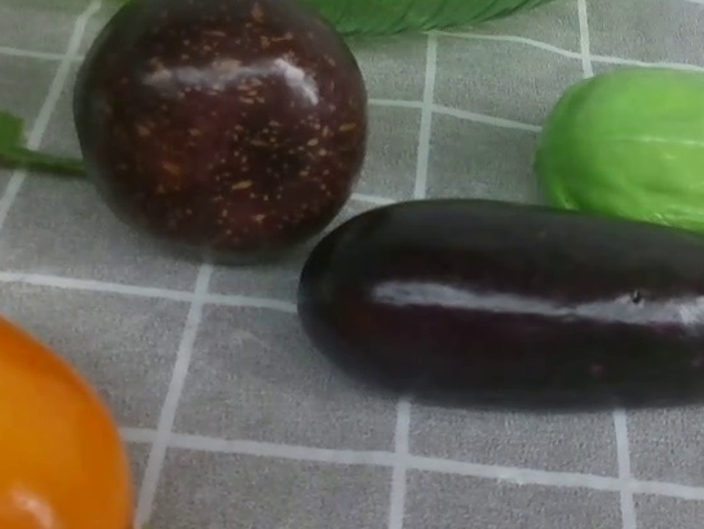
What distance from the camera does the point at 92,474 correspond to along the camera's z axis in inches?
7.44

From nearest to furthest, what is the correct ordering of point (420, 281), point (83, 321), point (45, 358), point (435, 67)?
point (45, 358) < point (420, 281) < point (83, 321) < point (435, 67)

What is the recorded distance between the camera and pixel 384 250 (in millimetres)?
240

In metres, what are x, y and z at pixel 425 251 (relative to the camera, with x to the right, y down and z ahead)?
(0.015, -0.003, 0.238)

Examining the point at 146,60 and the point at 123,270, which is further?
the point at 123,270

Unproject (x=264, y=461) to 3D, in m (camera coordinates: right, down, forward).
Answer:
(-0.018, 0.040, 0.244)

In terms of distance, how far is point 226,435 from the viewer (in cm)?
24.8

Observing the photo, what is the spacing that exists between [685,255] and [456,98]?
0.105m

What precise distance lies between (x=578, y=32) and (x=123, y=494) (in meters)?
0.226

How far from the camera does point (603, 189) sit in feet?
0.880

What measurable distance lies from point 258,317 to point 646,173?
0.095 metres

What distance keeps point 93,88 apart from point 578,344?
0.113 m

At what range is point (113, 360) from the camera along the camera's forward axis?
0.849 feet

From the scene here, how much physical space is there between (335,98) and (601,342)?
7.7 cm

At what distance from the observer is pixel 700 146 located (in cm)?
26.3

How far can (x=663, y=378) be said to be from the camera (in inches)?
9.50

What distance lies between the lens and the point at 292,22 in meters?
0.251

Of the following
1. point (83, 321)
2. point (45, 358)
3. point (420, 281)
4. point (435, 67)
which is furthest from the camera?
point (435, 67)

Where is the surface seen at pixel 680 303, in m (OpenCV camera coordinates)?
(0.069, 0.008, 0.240)

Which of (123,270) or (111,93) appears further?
(123,270)

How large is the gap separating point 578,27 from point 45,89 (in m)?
0.161

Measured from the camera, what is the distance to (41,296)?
27.0 cm

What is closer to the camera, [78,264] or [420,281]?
[420,281]
